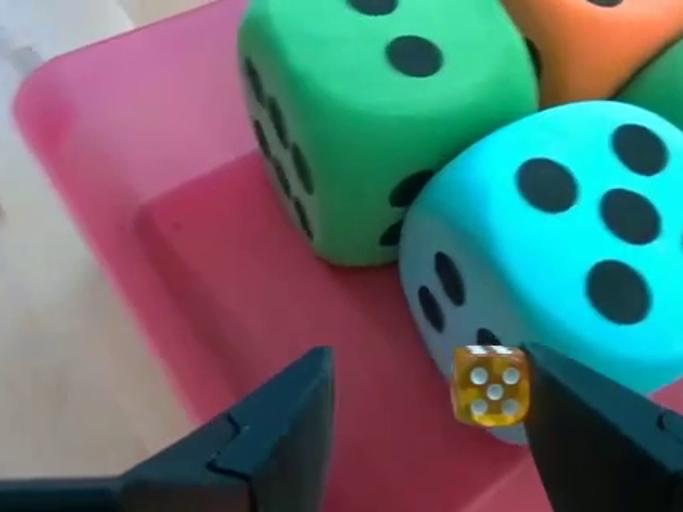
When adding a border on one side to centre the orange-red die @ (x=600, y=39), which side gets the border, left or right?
right
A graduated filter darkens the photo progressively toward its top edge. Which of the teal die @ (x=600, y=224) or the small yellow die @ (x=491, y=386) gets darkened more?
the teal die
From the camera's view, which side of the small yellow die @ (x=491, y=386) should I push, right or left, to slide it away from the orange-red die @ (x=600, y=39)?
right
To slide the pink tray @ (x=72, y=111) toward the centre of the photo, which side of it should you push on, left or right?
left
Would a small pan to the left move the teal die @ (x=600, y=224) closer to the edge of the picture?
yes
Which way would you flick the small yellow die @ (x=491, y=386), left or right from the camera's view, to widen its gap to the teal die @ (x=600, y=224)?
left
